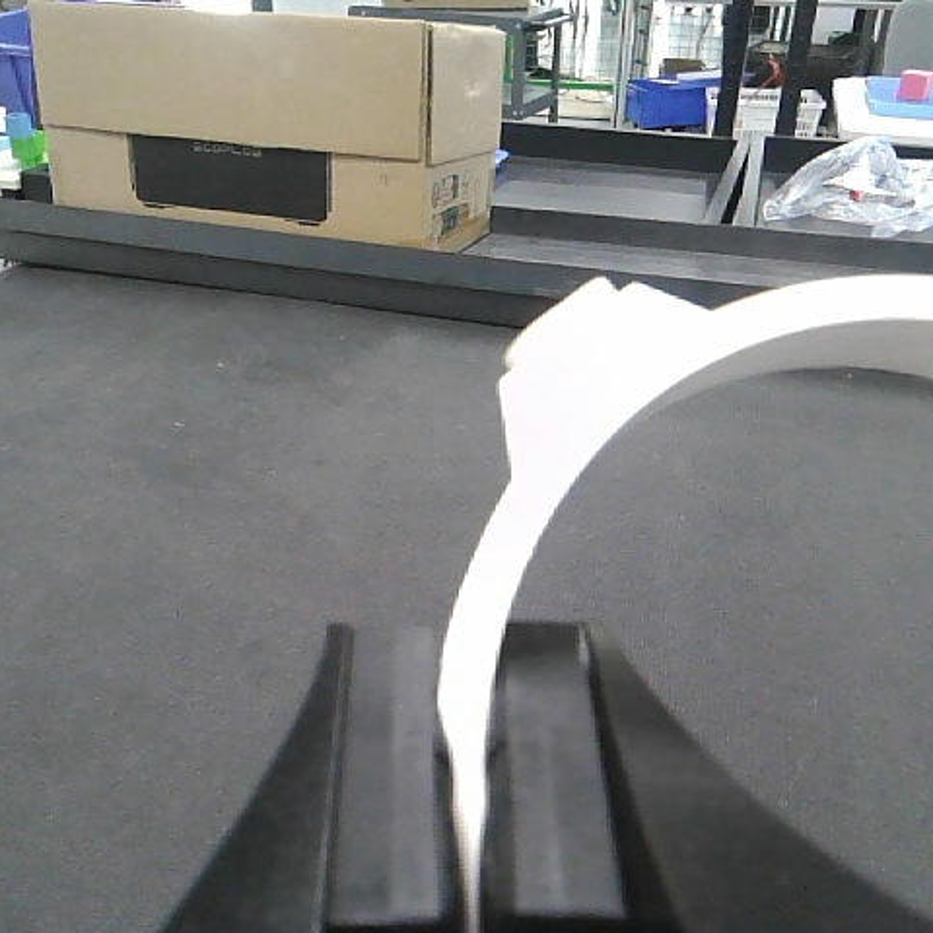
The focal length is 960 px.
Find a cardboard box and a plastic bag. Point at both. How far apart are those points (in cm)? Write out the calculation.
Cardboard box: at (185, 115), depth ≈ 103.5 cm
Plastic bag: at (856, 183), depth ≈ 155.4 cm
Difference in the image plane ≈ 93.1 cm
Depth difference = 155.4 - 103.5 = 51.9 cm
Distance = sqrt(difference in the image plane^2 + depth difference^2) = sqrt(93.1^2 + 51.9^2) = 106.6 cm
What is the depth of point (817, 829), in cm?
49.3
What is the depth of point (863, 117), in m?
2.005
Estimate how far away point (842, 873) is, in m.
0.075
